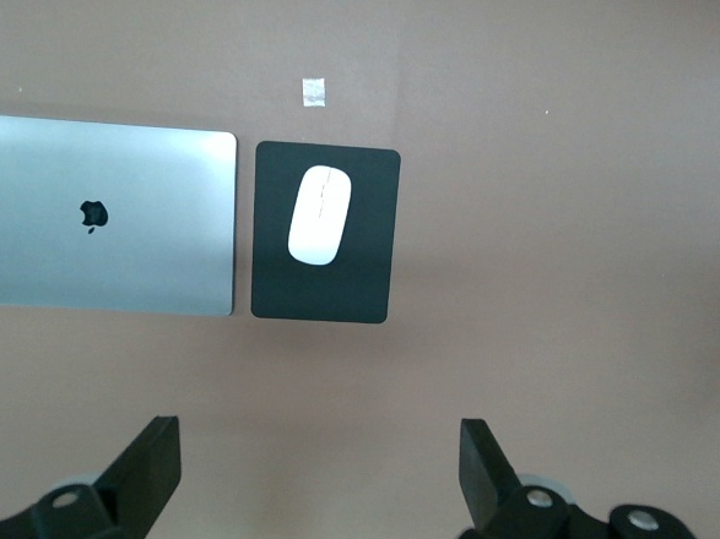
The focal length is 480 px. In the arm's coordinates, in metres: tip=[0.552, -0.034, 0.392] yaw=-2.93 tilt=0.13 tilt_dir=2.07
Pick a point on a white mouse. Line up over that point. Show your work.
White mouse: pixel (320, 216)
Spot straight below the gripper: (328, 234)
Gap right in the image ≈ -0.008 m
Gap up in the image ≈ 0.020 m
Image right, in the arm's axes = (cos(yaw), sin(yaw)) = (cos(-2.93), sin(-2.93)) = (-0.978, -0.210)
Image up, in the arm's axes = (-sin(yaw), cos(yaw)) = (0.210, -0.978)
Move = gap right × image right + gap up × image up = -0.008 × (-0.978, -0.210) + 0.020 × (0.210, -0.978) = (0.012, -0.018) m
Goal = tip + move = (0.552, -0.034) + (0.012, -0.018) = (0.564, -0.052) m
Distance to move = √(0.012² + (-0.018)²) = 0.022 m
Lined up before the move (within 0.02 m)? 0.022 ≥ 0.02, so no
